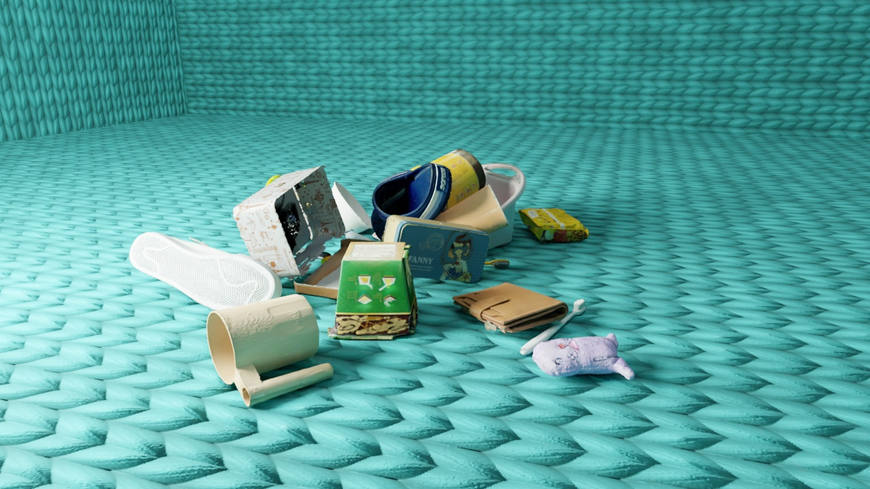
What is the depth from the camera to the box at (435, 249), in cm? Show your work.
Opposite edges: (382, 239), (487, 254)
True size parallel to the image plane ~ 16.4 cm
Size in the image = sqrt((487 - 382)**2 + (254 - 239)**2) = 106 px
Focal length ~ 620 px
Depth = focal length * true size / size in the image = 620 * 16.4 / 106 = 95.9 cm
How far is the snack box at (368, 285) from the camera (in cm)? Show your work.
Opposite edges: (374, 242), (374, 339)
True size parallel to the image plane ~ 13.1 cm
Size in the image = 339 - 242 = 97 px
Depth = focal length * true size / size in the image = 620 * 13.1 / 97 = 83.7 cm
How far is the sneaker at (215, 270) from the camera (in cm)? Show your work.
Opposite edges: (128, 255), (281, 295)
True size parallel to the image plane ~ 23.3 cm
Size in the image = sqrt((281 - 128)**2 + (295 - 255)**2) = 158 px
Depth = focal length * true size / size in the image = 620 * 23.3 / 158 = 91.4 cm
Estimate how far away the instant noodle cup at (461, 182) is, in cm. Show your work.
Opposite edges: (463, 149), (445, 209)
True size parallel to the image plane ~ 11.5 cm
Size in the image = sqrt((463 - 445)**2 + (209 - 149)**2) = 63 px
Depth = focal length * true size / size in the image = 620 * 11.5 / 63 = 113.2 cm
